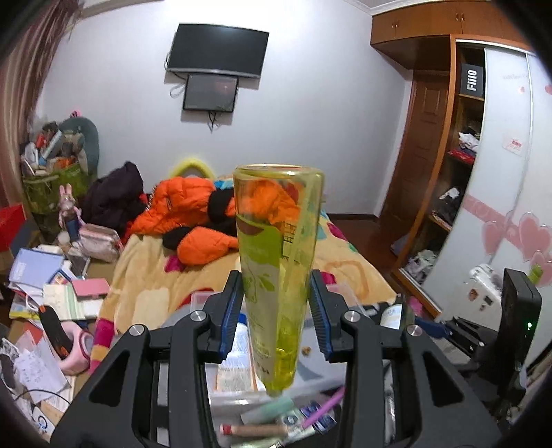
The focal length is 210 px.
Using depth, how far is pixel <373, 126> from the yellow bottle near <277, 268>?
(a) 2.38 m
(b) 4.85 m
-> a
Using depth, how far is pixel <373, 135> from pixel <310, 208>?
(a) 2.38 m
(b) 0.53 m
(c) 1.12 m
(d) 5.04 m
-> a
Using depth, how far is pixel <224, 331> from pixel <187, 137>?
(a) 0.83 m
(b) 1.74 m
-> b
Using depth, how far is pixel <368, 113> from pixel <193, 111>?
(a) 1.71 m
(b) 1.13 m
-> a
